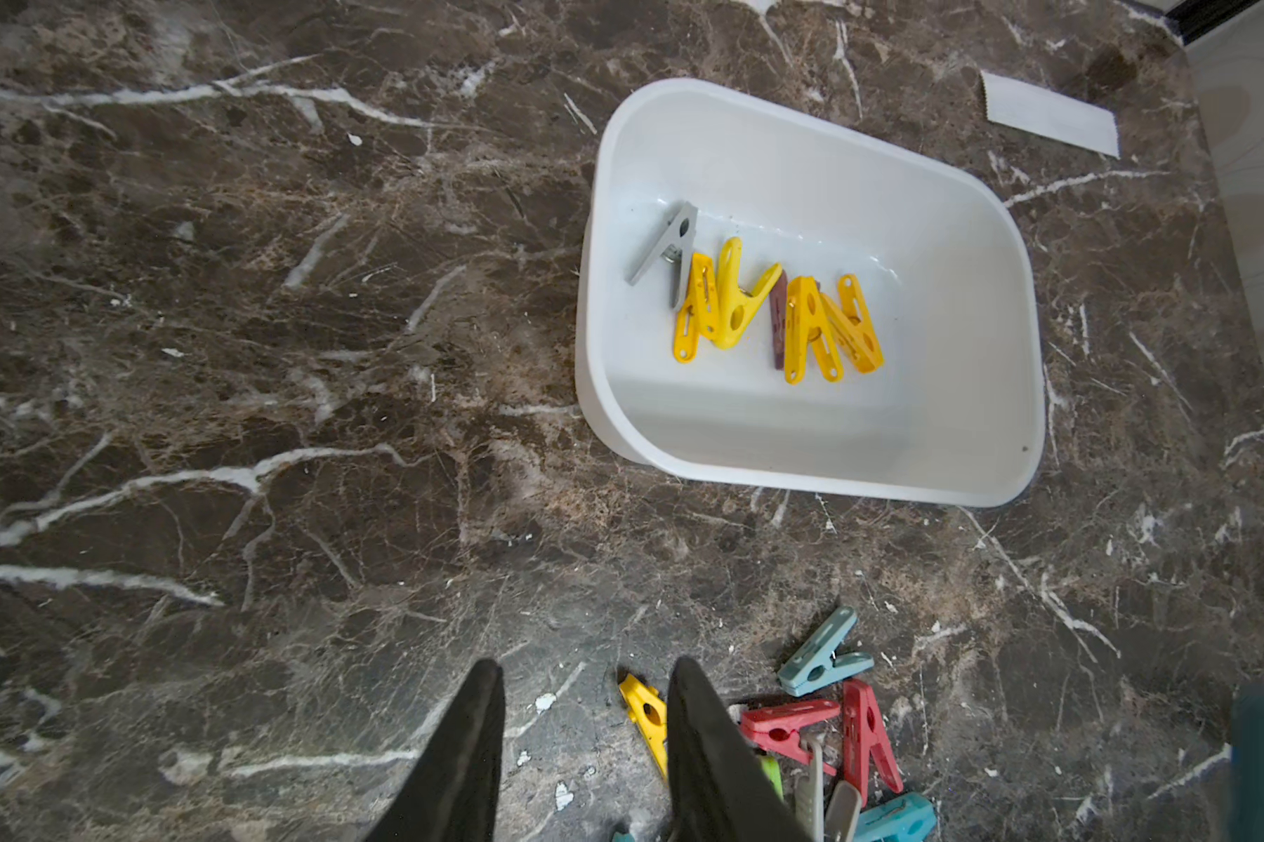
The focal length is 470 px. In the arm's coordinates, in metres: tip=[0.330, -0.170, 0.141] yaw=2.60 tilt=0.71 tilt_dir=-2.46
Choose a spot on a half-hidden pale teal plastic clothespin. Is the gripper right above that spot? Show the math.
Half-hidden pale teal plastic clothespin: at (812, 668)
Going straight down, the gripper lands at: (503, 592)
Gap right in the picture ≈ 0.158 m
Gap up in the picture ≈ -0.040 m
Picture right, in the arm's axes = (cos(yaw), sin(yaw)) = (cos(2.60), sin(2.60)) = (-0.857, 0.516)
Picture up, in the arm's axes = (-sin(yaw), cos(yaw)) = (-0.516, -0.857)
Move = gap right · picture right + gap up · picture up = 0.158 · (-0.857, 0.516) + (-0.040) · (-0.516, -0.857) = (-0.115, 0.116) m
Target = tip + move = (0.330, -0.170) + (-0.115, 0.116) = (0.215, -0.054) m
Distance to move = √((-0.115)² + 0.116²) = 0.163 m
Lined up (within 0.02 m)? 0.163 ≥ 0.02, so no
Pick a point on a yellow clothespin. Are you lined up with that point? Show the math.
Yellow clothespin: at (643, 703)
Going straight down, the gripper lands at: (503, 592)
Gap right in the picture ≈ 0.064 m
Gap up in the picture ≈ -0.047 m
Picture right, in the arm's axes = (cos(yaw), sin(yaw)) = (cos(2.60), sin(2.60)) = (-0.857, 0.516)
Picture up, in the arm's axes = (-sin(yaw), cos(yaw)) = (-0.516, -0.857)
Move = gap right · picture right + gap up · picture up = 0.064 · (-0.857, 0.516) + (-0.047) · (-0.516, -0.857) = (-0.031, 0.073) m
Target = tip + move = (0.330, -0.170) + (-0.031, 0.073) = (0.299, -0.097) m
Distance to move = √((-0.031)² + 0.073²) = 0.079 m
Lined up (within 0.02 m)? 0.079 ≥ 0.02, so no
